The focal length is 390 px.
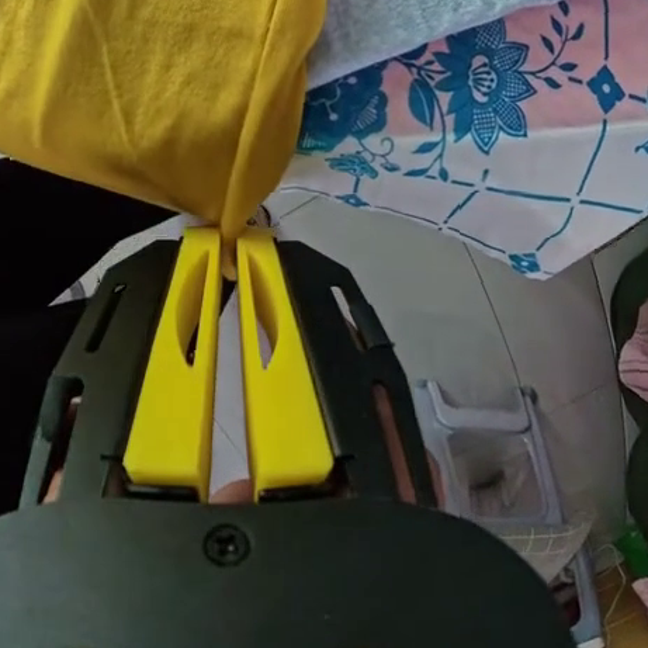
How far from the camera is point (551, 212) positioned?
0.147 metres

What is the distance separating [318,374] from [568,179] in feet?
0.422

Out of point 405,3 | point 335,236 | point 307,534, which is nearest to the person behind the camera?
point 307,534

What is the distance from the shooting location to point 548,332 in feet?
3.600

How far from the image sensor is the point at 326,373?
8.0 centimetres

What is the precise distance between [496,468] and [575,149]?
4.584 ft

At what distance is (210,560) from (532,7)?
17.7 centimetres

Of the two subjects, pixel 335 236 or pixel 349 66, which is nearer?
pixel 349 66

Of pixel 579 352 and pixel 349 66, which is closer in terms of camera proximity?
pixel 349 66

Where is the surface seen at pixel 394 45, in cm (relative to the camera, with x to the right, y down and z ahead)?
(2.7, -8.8, 10.7)

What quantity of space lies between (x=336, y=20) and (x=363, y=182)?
0.220ft

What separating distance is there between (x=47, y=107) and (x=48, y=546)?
0.159 m

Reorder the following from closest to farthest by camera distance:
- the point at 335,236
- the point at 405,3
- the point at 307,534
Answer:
the point at 307,534
the point at 405,3
the point at 335,236

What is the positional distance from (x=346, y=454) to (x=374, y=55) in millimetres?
116

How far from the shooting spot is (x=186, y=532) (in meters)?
0.050

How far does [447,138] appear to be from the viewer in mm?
125

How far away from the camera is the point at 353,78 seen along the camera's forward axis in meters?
0.119

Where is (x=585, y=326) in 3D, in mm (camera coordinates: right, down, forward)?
(796, 42, 1082)

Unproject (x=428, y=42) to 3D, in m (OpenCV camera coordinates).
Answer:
(0.039, -0.088, 0.106)

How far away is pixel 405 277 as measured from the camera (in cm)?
107.5

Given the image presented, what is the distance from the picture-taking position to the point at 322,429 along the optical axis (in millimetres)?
72

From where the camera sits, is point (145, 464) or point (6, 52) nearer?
point (145, 464)

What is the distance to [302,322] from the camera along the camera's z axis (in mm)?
88
